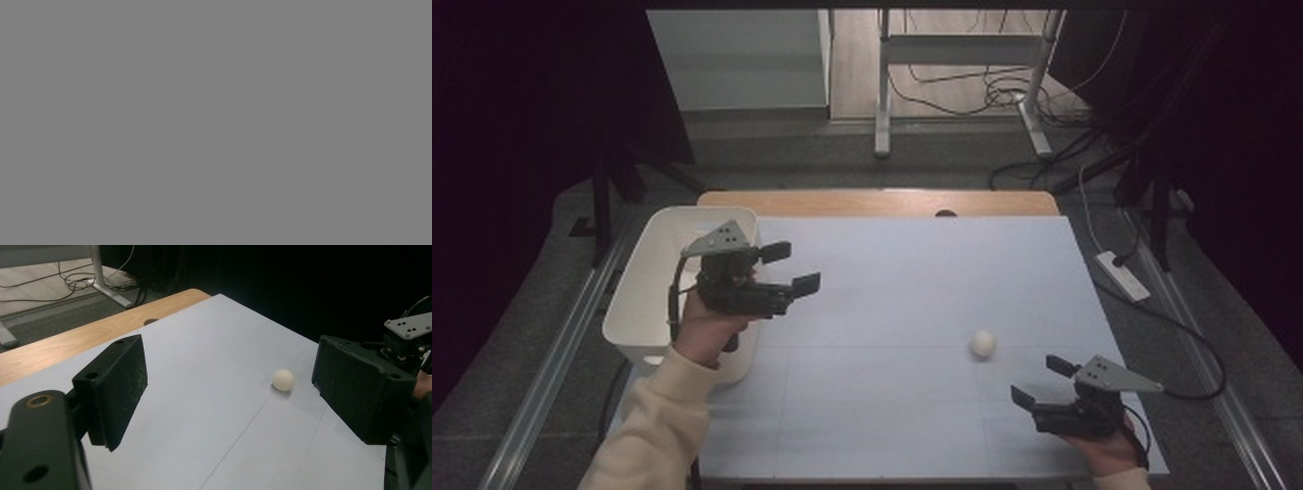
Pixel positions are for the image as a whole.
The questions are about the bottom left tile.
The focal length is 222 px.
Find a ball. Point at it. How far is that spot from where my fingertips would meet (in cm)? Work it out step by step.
Where the fingertips would meet: at (225, 358), depth ≈ 10.8 cm
Ball: at (284, 381), depth ≈ 39.4 cm
Forward = object depth - fingertip depth = 39.4 - 10.8 = 28.6 cm
Right of the fingertips ≈ 11.8 cm
Down from the fingertips ≈ 2.9 cm
Distance = √(forward² + right² + down²) = √(28.6² + 11.8² + 2.9²) = 31.1 cm
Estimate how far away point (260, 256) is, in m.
1.25
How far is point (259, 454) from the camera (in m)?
0.31
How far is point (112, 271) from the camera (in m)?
2.11
